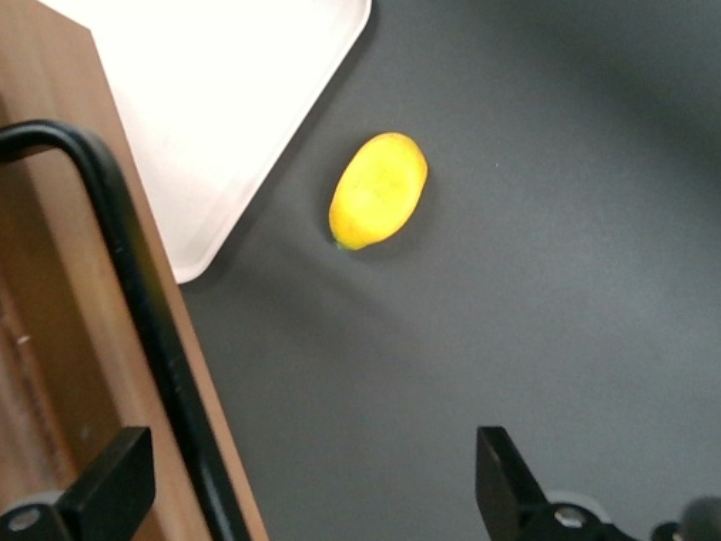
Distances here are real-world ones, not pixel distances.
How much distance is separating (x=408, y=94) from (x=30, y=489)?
0.33 meters

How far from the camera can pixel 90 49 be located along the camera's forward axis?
24.6 centimetres

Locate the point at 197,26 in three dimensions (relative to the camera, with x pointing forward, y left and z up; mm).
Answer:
(381, 117, 175)

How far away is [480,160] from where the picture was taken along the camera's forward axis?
1.287 feet

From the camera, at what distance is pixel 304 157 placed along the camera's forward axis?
0.40 m

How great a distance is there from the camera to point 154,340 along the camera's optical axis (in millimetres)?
145

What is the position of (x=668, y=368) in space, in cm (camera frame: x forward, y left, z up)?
(41.3, -22.8, -7.2)

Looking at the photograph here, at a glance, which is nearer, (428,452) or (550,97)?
(550,97)

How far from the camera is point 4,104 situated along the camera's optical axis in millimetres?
167

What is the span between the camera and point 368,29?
37.9 cm

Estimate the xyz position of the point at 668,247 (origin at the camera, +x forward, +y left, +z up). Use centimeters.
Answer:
(39.8, -22.1, 1.7)

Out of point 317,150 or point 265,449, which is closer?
point 317,150

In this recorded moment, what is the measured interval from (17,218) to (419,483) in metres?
0.37

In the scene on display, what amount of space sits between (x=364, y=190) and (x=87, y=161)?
0.752 ft

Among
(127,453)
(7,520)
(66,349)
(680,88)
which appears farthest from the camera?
(680,88)

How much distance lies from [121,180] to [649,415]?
41.3 cm

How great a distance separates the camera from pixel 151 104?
1.286ft

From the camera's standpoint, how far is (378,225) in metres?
0.36

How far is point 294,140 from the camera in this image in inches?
15.56

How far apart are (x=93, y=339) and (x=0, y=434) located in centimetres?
4.6

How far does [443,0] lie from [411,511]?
0.39 meters

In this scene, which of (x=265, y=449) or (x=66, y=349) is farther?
(x=265, y=449)

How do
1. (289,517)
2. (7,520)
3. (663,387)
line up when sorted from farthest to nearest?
(289,517), (663,387), (7,520)
